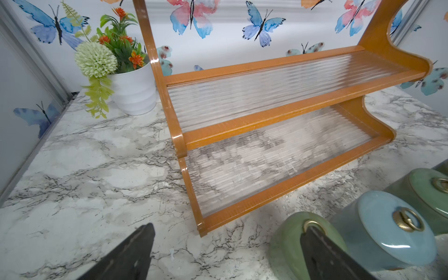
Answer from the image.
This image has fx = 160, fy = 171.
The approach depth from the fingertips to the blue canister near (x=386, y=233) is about 5.0 cm.
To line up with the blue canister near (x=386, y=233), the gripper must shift right.
